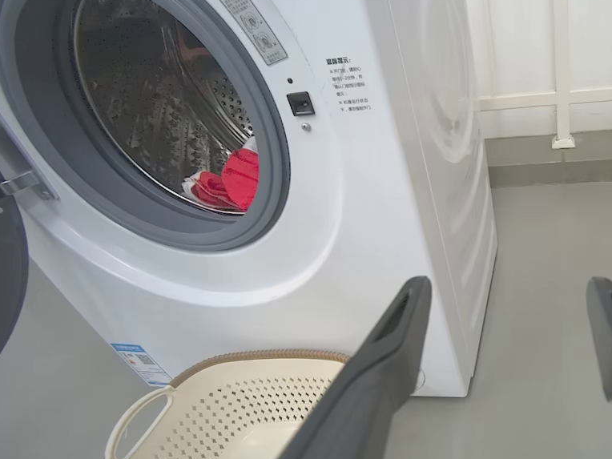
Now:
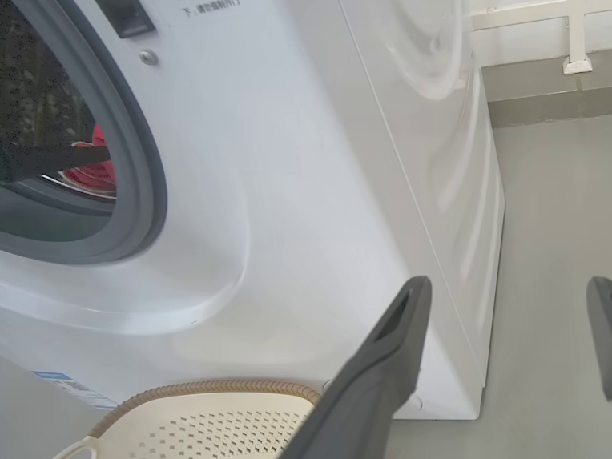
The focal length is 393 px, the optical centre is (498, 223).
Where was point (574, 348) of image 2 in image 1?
[543, 354]
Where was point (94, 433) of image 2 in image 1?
[172, 384]
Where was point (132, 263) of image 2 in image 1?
[239, 253]
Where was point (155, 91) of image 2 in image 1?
[302, 144]
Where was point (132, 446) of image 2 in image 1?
[195, 402]
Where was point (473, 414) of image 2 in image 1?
[464, 394]
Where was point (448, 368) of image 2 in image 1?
[450, 349]
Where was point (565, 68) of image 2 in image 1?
[553, 144]
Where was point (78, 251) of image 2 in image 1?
[203, 242]
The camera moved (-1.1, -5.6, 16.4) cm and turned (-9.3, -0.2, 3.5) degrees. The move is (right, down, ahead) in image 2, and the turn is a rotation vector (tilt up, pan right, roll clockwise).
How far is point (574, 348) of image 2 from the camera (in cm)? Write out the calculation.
In image 1: (543, 354)
Lens distortion: small
Without the rotation = (543, 354) rotated by (9.3, 0.2, -3.5) degrees = (548, 283)
Shift in y = 283 − 348 = -65 px
Pixels from centre = 283 − 223 = 60 px
Depth = (focal length × move down − pixels from centre × move ahead) / shift = (393 × (-5.6) − 60 × 16.4) / (-65) = (-2200.8 − 984) / (-65) = -3184.8 / (-65) = 49.0 cm
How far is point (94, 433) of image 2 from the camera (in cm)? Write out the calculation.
In image 1: (172, 384)
Lens distortion: too large to triangulate
Depth by eye ≈ 37.3 cm
